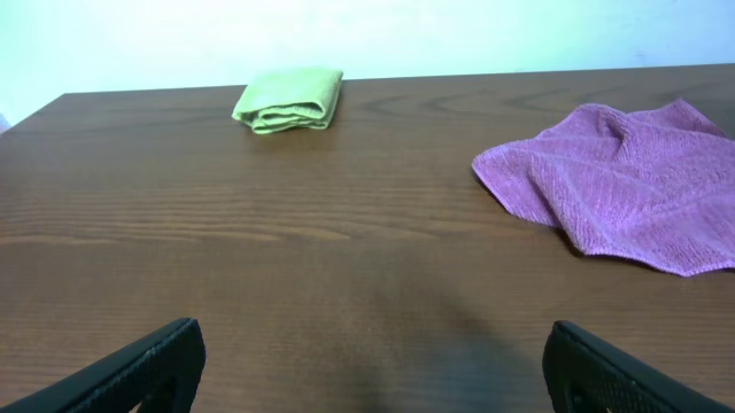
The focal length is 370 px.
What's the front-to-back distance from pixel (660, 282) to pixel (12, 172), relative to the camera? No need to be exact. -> Around 7 inches.
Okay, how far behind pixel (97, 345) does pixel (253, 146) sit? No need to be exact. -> Around 8 inches.
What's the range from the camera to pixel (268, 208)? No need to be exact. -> Around 14 inches.
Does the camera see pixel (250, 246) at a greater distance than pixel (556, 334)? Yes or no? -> Yes.
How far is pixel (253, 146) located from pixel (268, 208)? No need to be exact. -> Around 5 inches.
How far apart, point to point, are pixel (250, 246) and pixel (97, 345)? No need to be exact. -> Around 5 inches.
